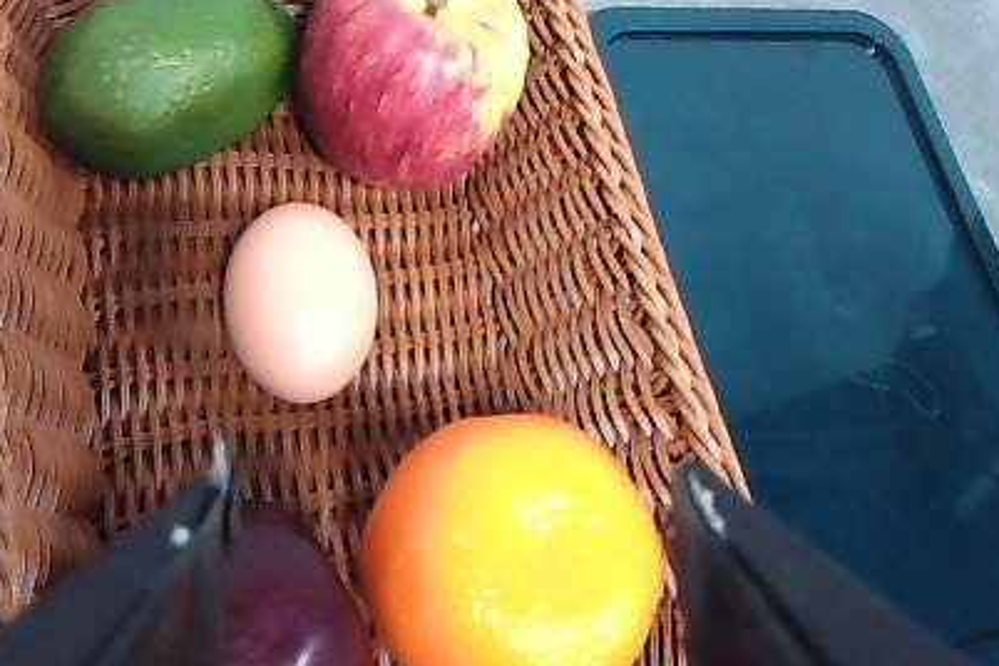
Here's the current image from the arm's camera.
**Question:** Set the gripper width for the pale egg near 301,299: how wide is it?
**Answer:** 4 cm.

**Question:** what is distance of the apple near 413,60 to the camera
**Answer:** 33 cm.

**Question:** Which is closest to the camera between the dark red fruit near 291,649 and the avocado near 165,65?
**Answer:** The dark red fruit.

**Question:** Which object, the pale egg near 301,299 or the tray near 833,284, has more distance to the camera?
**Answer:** The tray.

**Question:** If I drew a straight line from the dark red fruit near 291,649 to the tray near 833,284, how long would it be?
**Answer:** 27 cm.

